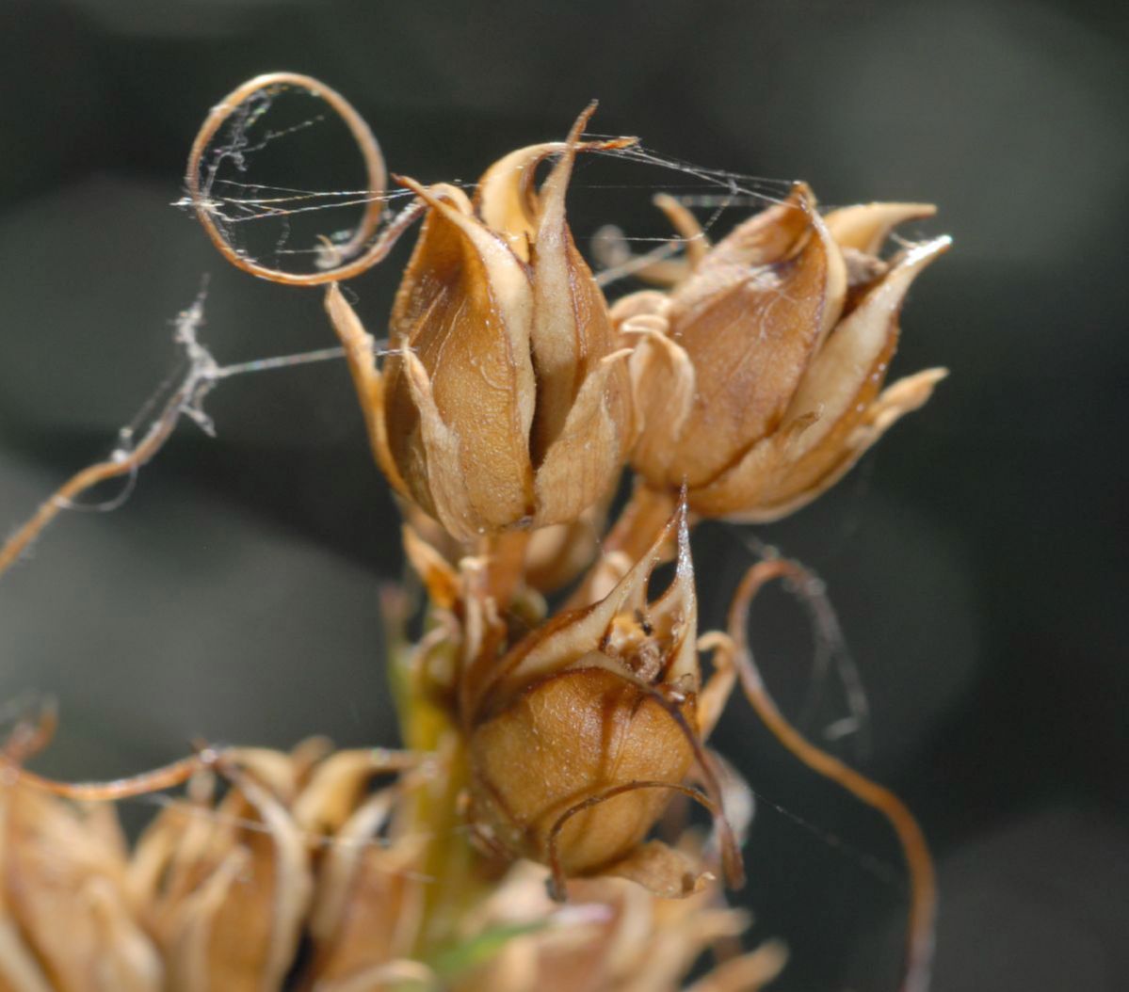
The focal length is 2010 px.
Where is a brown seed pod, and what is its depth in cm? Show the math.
Pixel: (595, 735)
Edges: (557, 894), (680, 511)
Size in pixels = √((680 - 557)² + (894 - 511)²) = 402 px
Actual size ≈ 1.1 cm
Depth = focal length × actual size / size in pixels = 2010 × 1.1 / 402 = 5.5 cm
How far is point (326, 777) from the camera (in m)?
0.066
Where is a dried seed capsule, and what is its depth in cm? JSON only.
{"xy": [504, 359], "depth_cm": 5.1}
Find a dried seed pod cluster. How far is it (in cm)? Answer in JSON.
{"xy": [776, 357], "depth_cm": 5.5}
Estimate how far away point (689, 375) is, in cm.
5.5
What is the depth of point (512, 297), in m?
0.051
